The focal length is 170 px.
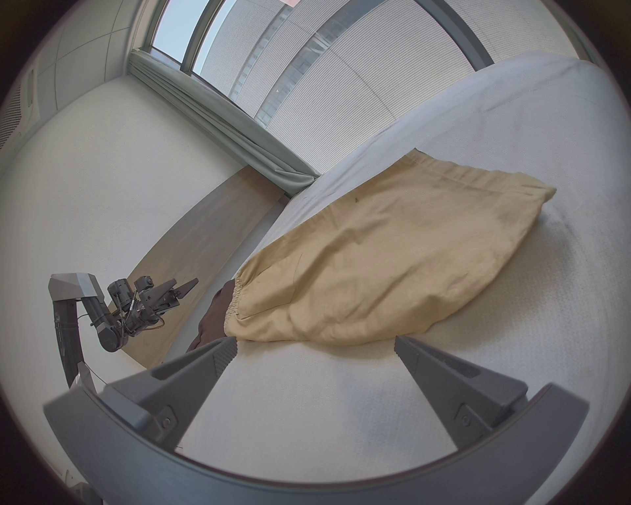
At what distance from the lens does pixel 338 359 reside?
13.9cm

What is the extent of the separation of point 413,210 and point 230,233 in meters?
1.056

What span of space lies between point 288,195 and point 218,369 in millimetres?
1393

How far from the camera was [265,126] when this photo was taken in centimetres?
108.1

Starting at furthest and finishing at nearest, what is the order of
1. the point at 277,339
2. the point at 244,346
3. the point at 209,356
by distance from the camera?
the point at 244,346, the point at 277,339, the point at 209,356

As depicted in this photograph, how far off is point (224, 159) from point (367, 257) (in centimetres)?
142.4

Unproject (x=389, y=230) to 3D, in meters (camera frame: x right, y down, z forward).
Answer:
(0.089, -0.027, 0.189)

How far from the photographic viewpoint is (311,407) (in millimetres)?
120

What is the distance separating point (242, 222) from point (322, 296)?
104.1cm

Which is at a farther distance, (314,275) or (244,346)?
(244,346)

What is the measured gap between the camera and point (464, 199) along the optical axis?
0.403ft

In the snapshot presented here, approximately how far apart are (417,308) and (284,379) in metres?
0.165

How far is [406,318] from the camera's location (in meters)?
0.101

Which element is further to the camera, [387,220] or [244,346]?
[244,346]

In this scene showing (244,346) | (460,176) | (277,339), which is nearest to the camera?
(460,176)

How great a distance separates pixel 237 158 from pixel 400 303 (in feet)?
4.752

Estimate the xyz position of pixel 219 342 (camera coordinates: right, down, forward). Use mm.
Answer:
(-51, 48, 77)

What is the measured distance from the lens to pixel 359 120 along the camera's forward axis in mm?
869

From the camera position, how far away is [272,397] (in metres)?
0.159

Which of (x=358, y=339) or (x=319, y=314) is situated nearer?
(x=358, y=339)

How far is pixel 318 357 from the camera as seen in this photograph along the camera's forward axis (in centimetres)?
15.8

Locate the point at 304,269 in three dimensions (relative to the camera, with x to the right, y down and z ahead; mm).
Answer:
(-14, 23, 246)

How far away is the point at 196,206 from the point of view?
92.2cm
